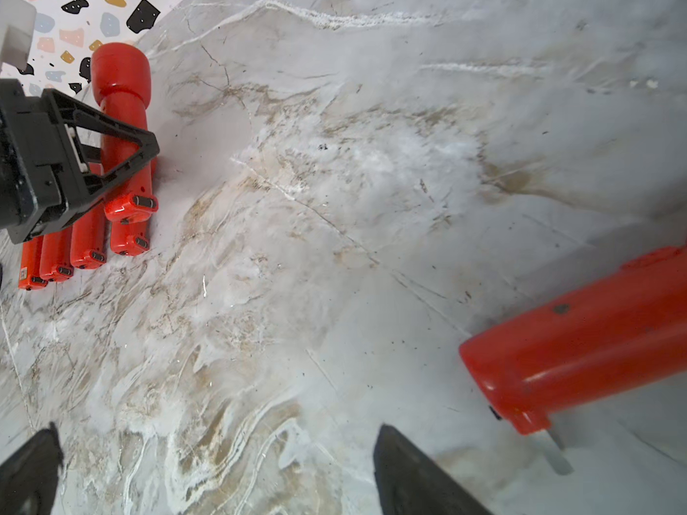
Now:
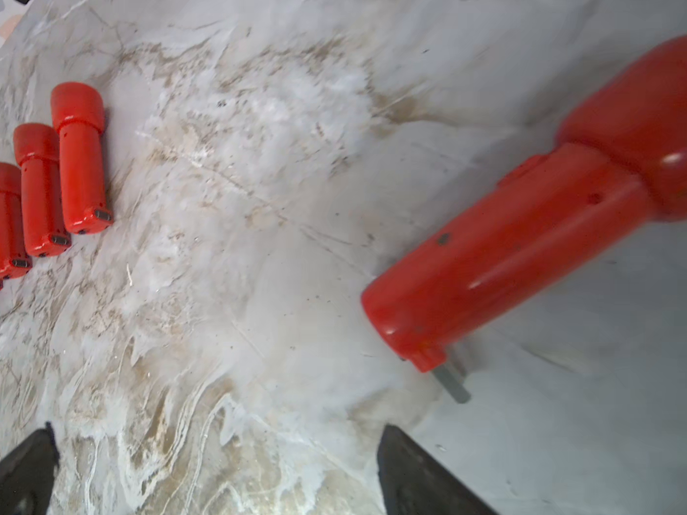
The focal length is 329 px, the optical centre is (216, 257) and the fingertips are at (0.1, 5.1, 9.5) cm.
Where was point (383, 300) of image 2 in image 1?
[487, 355]
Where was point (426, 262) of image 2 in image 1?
[540, 326]
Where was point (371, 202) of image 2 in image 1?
[472, 262]
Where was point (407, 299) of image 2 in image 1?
[515, 358]
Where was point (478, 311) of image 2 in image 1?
[589, 386]
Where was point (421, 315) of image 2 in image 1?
[528, 377]
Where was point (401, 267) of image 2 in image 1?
[510, 327]
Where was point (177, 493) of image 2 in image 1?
[224, 506]
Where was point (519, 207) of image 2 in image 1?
[652, 292]
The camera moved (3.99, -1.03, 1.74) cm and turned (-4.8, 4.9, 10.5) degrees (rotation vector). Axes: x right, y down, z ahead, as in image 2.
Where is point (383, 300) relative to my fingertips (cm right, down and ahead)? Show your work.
Match in image 1: (487, 355)
Lens distortion: small
Corrected for the turn = (487, 355) rotated by (4.8, -4.9, -10.5) degrees = (449, 276)
Shift in x = 449 - 383 = 66 px
Pixels from centre = 449 - 216 = 233 px
Depth = (focal length * move right - pixels from centre * move ahead) / shift = (329 * 3.99 - 233 * 1.74) / 66 = (1312.71 - 405.42) / 66 = 907.29 / 66 = 13.7 cm
Right of the camera = (x - centre x) * depth / focal length = (383 - 216) * 13.7 / 329 = 7.0 cm
Down from the camera = (y - centre y) * depth / focal length = (300 - 257) * 13.7 / 329 = 1.8 cm
From the fingertips = (right, down, depth) - fingertips = (7.0, 1.8, 13.7) - (0.1, 5.1, 9.5) = (6.9, -3.3, 4.2) cm
Between the fingers? no
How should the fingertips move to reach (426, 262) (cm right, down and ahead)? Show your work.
Match in image 1: (540, 326)
Lens distortion: small
Corrected for the turn = (540, 326) rotated by (4.8, -4.9, -10.5) degrees = (491, 241)
Shift in x = 491 - 426 = 65 px
Pixels from centre = 491 - 216 = 275 px
Depth = (focal length * move right - pixels from centre * move ahead) / shift = (329 * 3.99 - 275 * 1.74) / 65 = (1312.71 - 478.5) / 65 = 834.21 / 65 = 12.8 cm
Right of the camera = (x - centre x) * depth / focal length = (426 - 216) * 12.8 / 329 = 8.2 cm
Down from the camera = (y - centre y) * depth / focal length = (262 - 257) * 12.8 / 329 = 0.2 cm
From the fingertips = (right, down, depth) - fingertips = (8.2, 0.2, 12.8) - (0.1, 5.1, 9.5) = (8.1, -4.9, 3.3) cm
Between the fingers? no
